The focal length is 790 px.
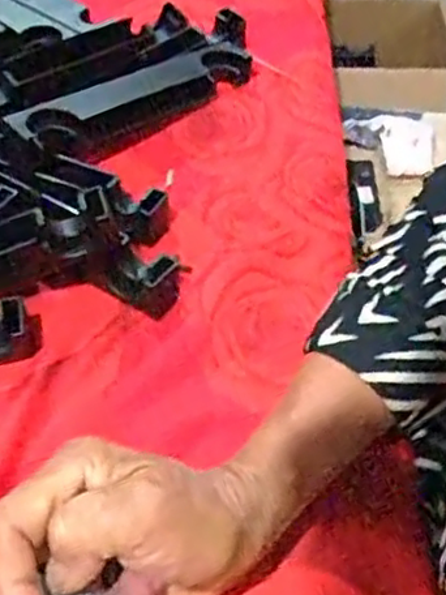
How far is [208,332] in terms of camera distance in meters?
0.457

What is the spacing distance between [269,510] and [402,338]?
4.09 inches

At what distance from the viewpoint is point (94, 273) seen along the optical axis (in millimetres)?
470

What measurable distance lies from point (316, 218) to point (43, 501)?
287 millimetres

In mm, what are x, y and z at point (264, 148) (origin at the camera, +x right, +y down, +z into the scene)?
(30, -109, 572)

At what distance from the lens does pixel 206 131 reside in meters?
0.579

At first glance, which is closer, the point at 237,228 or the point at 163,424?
the point at 163,424

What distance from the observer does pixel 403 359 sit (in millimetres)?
366

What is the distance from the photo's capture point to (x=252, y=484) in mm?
321

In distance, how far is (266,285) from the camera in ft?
1.568

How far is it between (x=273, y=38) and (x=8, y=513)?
476 millimetres

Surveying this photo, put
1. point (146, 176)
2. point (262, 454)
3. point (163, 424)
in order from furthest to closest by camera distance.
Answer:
point (146, 176) → point (163, 424) → point (262, 454)

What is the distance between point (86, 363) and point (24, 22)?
11.73 inches

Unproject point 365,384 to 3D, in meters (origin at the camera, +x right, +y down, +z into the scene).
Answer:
(0.064, 0.039, 0.359)

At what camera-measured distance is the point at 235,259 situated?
0.485 m

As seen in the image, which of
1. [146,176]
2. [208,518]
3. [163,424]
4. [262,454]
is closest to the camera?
[208,518]

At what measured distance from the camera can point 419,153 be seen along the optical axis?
98.8 cm

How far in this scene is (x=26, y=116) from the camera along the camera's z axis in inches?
19.82

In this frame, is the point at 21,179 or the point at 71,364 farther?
the point at 21,179

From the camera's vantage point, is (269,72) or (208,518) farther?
(269,72)

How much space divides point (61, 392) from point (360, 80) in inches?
31.92

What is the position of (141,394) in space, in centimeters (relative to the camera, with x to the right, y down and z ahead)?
(-4.4, 5.2, 43.2)

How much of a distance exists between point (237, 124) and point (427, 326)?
271 millimetres
